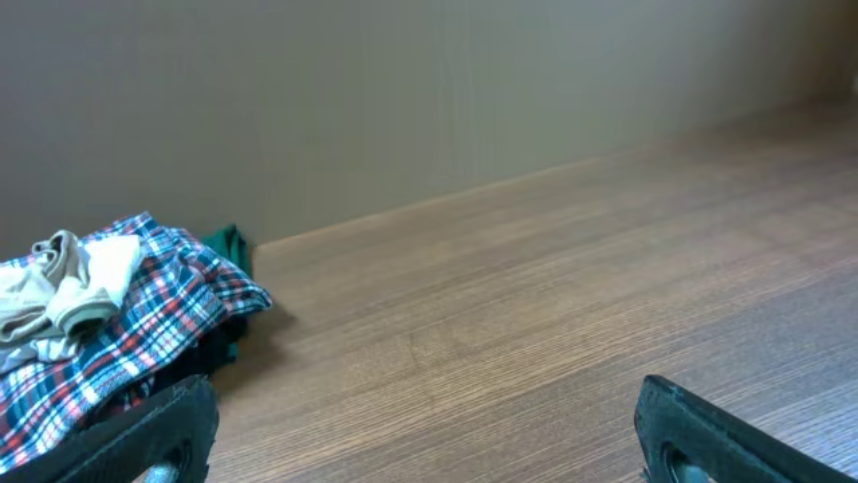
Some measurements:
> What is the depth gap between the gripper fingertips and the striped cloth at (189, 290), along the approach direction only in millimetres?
218 mm
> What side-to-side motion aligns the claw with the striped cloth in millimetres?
188 mm to the left
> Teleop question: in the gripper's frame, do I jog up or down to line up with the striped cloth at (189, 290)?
down
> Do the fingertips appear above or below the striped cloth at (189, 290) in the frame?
below
